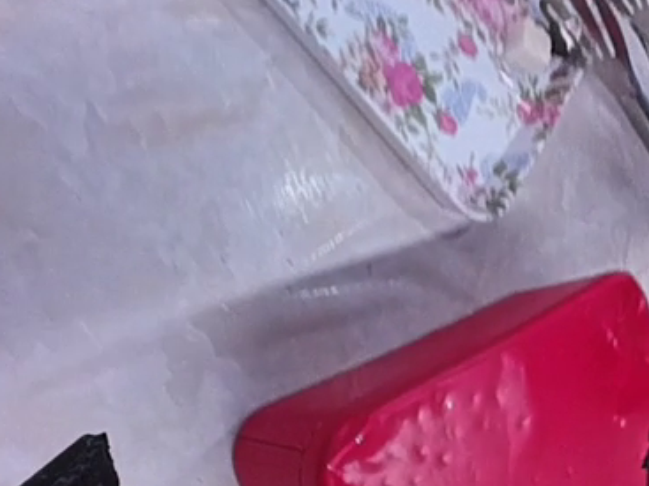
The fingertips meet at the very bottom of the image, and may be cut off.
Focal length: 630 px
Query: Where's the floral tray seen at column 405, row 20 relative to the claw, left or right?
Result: right
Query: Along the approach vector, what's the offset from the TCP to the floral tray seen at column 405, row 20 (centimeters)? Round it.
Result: around 25 centimeters
